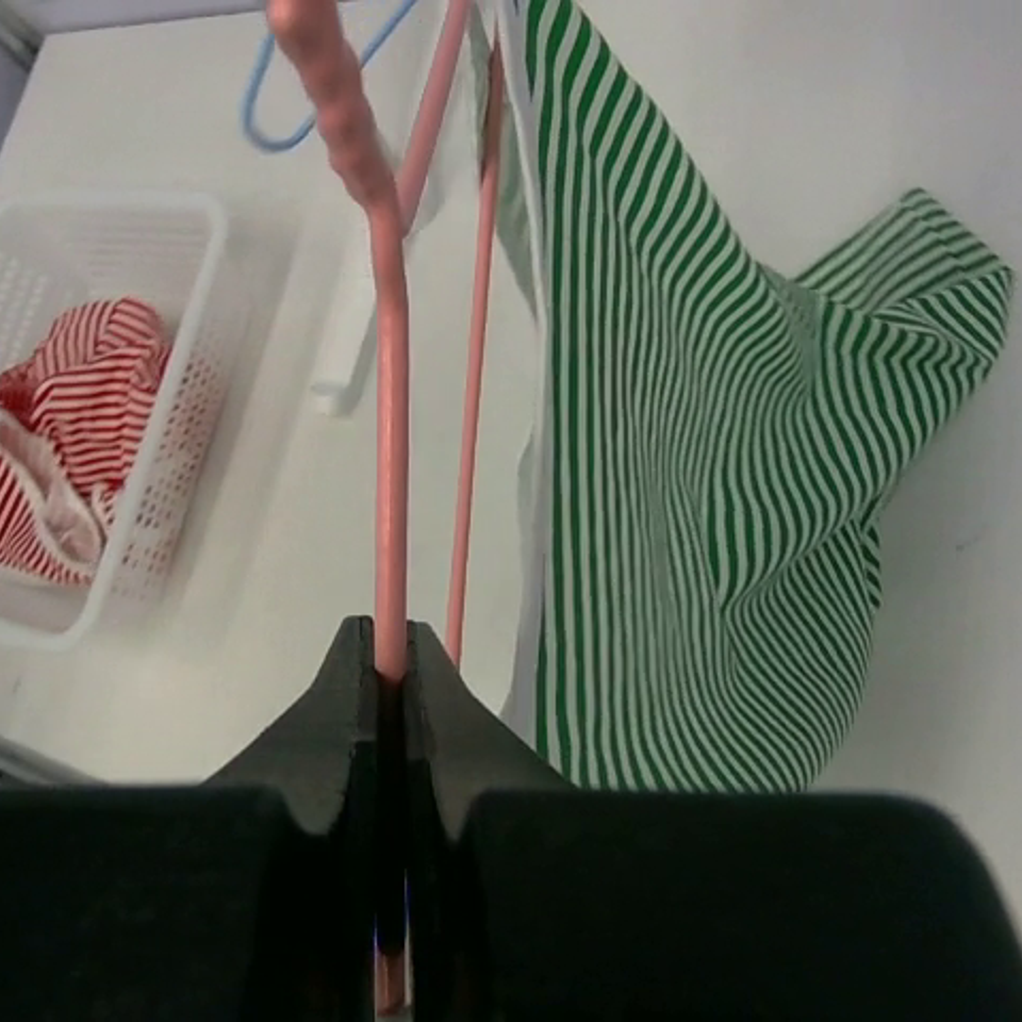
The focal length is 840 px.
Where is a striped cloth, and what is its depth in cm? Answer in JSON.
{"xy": [60, 424], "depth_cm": 65.0}
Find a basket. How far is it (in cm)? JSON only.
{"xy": [60, 254], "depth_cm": 73.1}
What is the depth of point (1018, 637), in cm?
43.6
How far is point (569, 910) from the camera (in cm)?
3.1
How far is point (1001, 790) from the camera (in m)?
0.423
